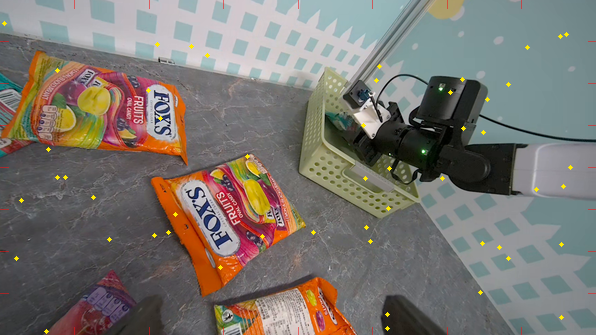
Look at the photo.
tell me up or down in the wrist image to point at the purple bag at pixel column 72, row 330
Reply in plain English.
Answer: In the camera picture, the vertical way to aim at the purple bag at pixel column 72, row 330 is down.
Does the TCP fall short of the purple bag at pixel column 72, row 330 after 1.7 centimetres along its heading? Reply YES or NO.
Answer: YES.
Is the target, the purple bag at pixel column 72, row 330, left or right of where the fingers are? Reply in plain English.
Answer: The purple bag at pixel column 72, row 330 is positioned to the gripper's left.
